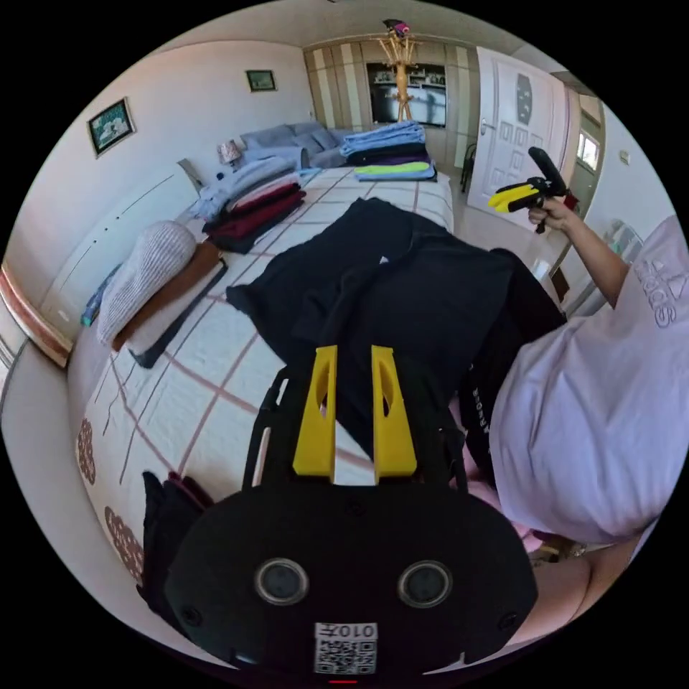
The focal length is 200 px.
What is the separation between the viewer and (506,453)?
264 millimetres

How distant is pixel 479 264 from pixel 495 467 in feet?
1.612

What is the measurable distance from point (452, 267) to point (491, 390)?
307mm

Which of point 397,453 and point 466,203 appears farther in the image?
point 466,203

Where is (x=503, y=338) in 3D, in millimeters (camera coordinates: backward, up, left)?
(-387, 32, -366)

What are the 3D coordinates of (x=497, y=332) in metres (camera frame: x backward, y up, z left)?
(-0.394, 0.046, -0.354)

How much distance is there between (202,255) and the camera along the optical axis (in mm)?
474

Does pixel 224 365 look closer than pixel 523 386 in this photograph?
No

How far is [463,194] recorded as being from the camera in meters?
2.192

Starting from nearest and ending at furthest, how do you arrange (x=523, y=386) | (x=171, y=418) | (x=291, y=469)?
1. (x=291, y=469)
2. (x=523, y=386)
3. (x=171, y=418)

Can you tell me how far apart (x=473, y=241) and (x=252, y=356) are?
222.7 cm

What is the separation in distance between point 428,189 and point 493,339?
34.34 inches

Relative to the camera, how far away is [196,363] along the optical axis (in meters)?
0.416

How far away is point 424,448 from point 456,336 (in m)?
0.363

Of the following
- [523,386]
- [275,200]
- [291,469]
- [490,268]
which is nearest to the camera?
[291,469]

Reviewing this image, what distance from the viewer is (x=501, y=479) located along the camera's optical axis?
0.267 metres

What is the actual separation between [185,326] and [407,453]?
668 millimetres

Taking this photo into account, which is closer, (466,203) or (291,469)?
(291,469)

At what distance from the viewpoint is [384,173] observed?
2.704 ft

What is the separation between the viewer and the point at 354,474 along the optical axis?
28.0 cm

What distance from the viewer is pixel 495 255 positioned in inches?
18.12

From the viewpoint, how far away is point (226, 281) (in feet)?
1.822

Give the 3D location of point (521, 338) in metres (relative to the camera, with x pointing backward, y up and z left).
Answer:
(-0.390, 0.035, -0.435)
